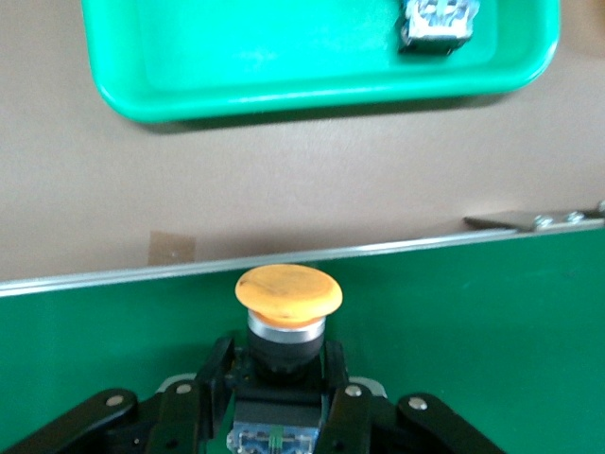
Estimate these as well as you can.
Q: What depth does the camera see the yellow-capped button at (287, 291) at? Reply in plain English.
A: In camera coordinates, the yellow-capped button at (287, 291) has a depth of 13.1 cm.
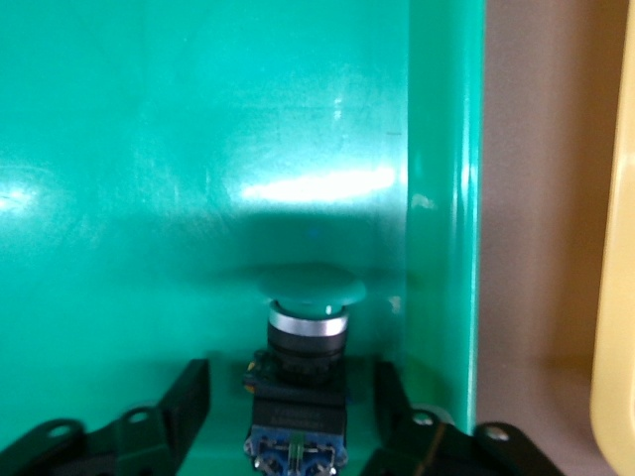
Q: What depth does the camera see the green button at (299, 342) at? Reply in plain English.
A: In camera coordinates, the green button at (299, 342) has a depth of 13.3 cm.
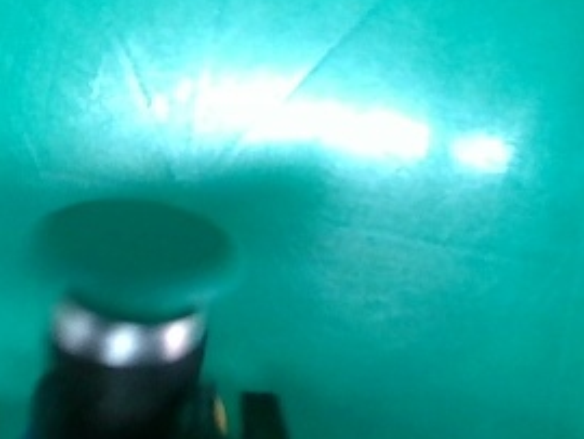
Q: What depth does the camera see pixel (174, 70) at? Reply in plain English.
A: In camera coordinates, pixel (174, 70) has a depth of 19.6 cm.
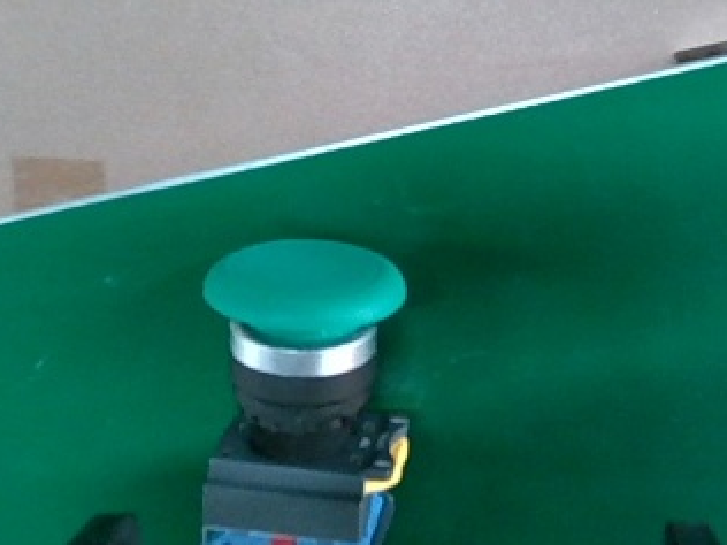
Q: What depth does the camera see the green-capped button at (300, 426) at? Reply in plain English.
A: In camera coordinates, the green-capped button at (300, 426) has a depth of 17.6 cm.
